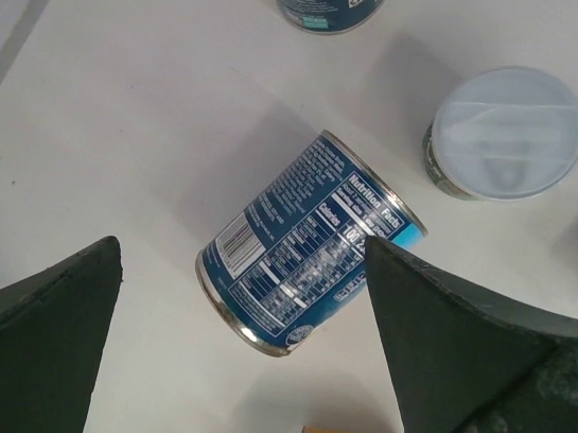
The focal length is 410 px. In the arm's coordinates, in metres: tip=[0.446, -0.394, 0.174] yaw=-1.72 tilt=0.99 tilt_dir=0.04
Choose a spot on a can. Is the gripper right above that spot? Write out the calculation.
Can: at (280, 271)
Going straight down, the gripper lands at: (280, 240)
Error right in the picture ≈ 0.000 m
Error up in the picture ≈ -0.015 m
Picture right, in the arm's axes = (cos(yaw), sin(yaw)) = (cos(-1.72), sin(-1.72)) = (-0.149, -0.989)
Picture up, in the arm's axes = (-sin(yaw), cos(yaw)) = (0.989, -0.149)
Move = error right · picture right + error up · picture up = 0.000 · (-0.149, -0.989) + (-0.015) · (0.989, -0.149) = (-0.015, 0.002) m
New position = tip + move = (0.446, -0.394) + (-0.015, 0.002) = (0.431, -0.392) m
Length of the move = √((-0.015)² + 0.002²) = 0.015 m
Lined up (within 0.02 m)? 0.015 < 0.02, so yes
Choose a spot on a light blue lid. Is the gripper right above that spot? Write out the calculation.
Light blue lid: at (509, 127)
Going straight down, the gripper lands at: (280, 240)
Error right in the picture ≈ 0.115 m
Error up in the picture ≈ 0.055 m
Picture right, in the arm's axes = (cos(yaw), sin(yaw)) = (cos(-1.72), sin(-1.72)) = (-0.149, -0.989)
Picture up, in the arm's axes = (-sin(yaw), cos(yaw)) = (0.989, -0.149)
Move = error right · picture right + error up · picture up = 0.115 · (-0.149, -0.989) + 0.055 · (0.989, -0.149) = (0.037, -0.122) m
New position = tip + move = (0.446, -0.394) + (0.037, -0.122) = (0.483, -0.516) m
Length of the move = √(0.037² + (-0.122)²) = 0.127 m
Lined up (within 0.02 m)? 0.127 ≥ 0.02, so no
